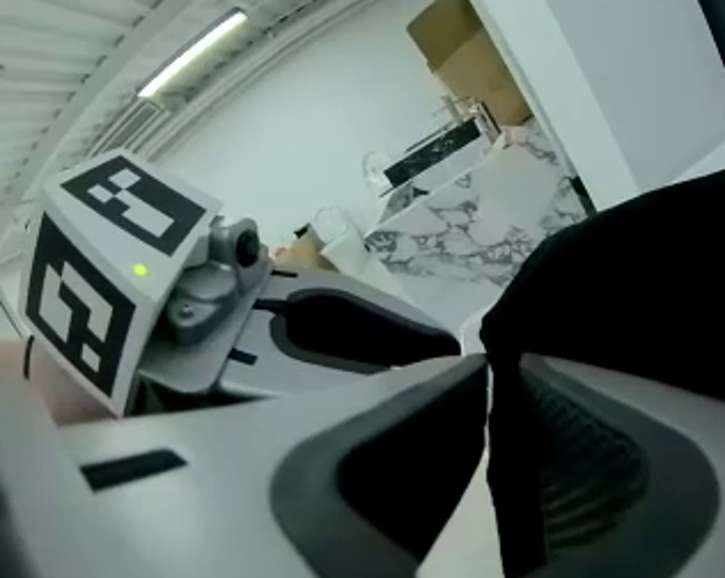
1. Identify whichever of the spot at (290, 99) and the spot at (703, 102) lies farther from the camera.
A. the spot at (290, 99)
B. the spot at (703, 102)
A
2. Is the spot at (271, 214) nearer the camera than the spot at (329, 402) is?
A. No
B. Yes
A
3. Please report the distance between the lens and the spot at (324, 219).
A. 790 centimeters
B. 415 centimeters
B
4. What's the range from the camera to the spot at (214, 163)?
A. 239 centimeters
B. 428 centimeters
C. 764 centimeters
B
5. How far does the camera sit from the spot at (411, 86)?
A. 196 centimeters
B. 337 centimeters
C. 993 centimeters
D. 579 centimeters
B
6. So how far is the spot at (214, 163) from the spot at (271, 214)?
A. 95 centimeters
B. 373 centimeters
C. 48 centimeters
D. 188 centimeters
A
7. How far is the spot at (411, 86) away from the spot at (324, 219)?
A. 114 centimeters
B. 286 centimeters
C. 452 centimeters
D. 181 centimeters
D
